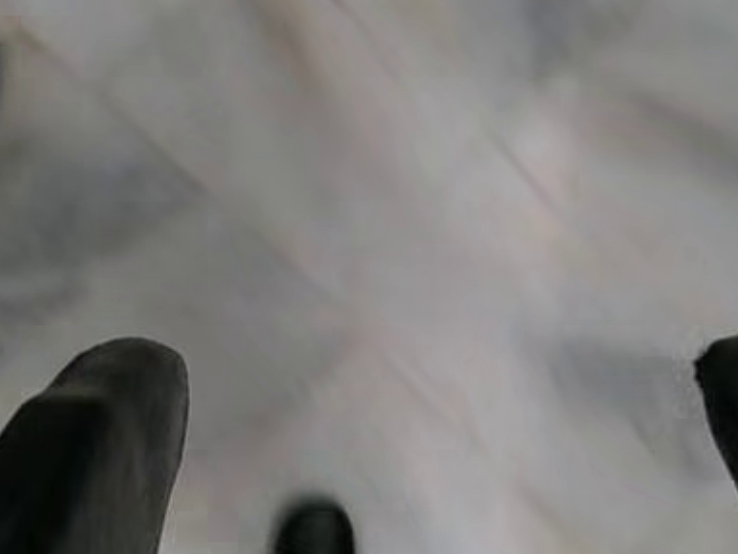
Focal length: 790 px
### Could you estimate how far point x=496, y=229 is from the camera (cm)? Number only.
63.9

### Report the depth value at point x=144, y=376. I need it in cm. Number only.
8.8

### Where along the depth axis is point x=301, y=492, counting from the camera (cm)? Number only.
62.6

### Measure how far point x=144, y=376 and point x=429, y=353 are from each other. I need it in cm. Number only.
54.9

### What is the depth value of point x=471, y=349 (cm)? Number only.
63.0

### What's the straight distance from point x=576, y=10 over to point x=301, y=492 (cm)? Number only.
45.2

